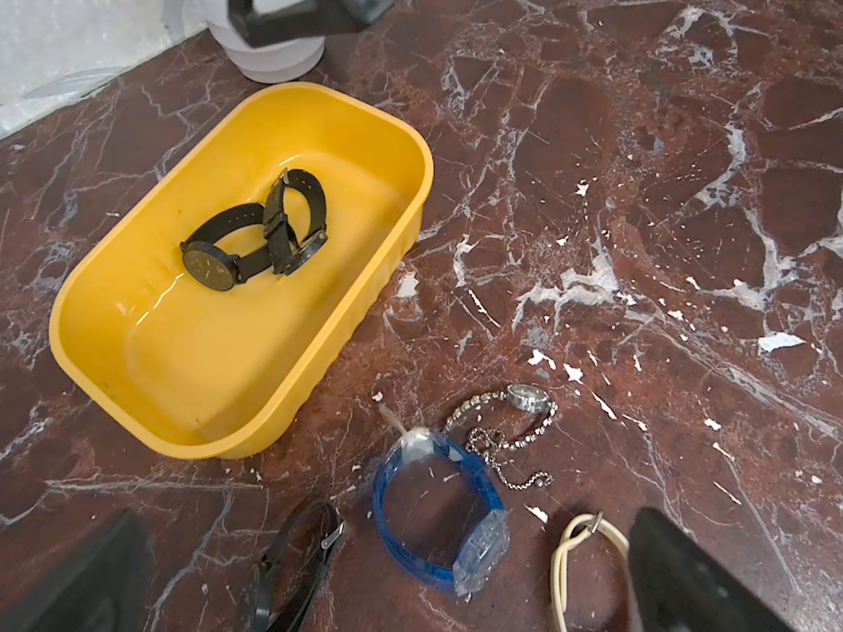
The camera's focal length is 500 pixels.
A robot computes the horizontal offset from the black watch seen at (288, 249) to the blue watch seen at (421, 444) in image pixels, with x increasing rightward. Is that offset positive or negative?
positive

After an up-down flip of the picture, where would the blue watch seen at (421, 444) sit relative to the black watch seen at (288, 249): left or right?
right

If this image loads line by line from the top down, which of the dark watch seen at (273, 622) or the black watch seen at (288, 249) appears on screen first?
the black watch

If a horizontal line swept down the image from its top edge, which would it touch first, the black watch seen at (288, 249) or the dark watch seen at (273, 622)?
the black watch

